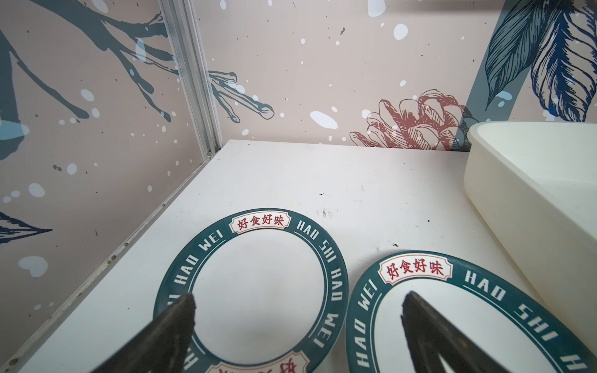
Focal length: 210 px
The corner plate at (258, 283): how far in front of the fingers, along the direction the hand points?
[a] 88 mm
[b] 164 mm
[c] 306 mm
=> a
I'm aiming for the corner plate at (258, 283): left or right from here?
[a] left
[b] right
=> a
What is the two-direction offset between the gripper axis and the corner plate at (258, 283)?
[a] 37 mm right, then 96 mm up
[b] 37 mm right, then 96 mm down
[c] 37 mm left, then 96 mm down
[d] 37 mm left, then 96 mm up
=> c
